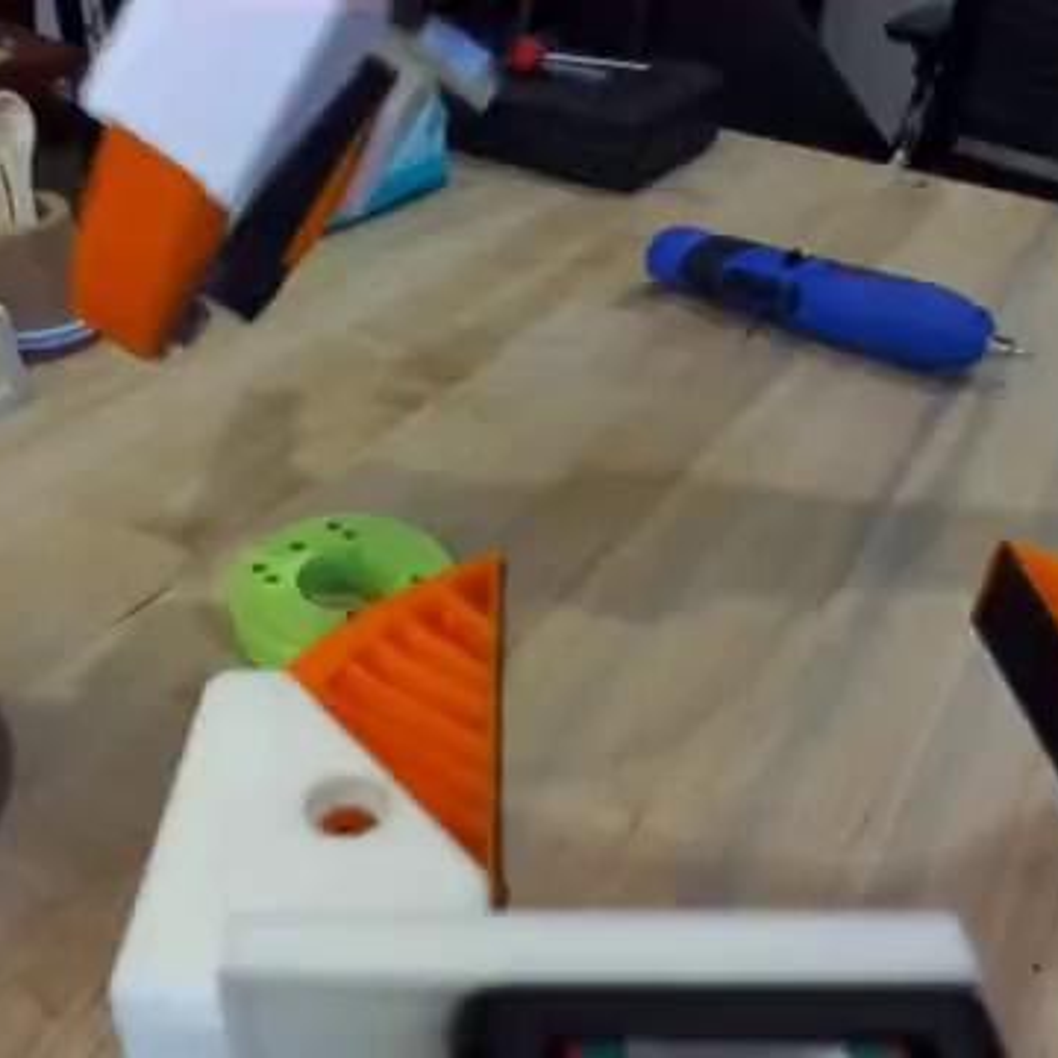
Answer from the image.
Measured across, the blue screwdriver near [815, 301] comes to 5 cm.
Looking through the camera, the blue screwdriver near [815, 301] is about 60 cm away.
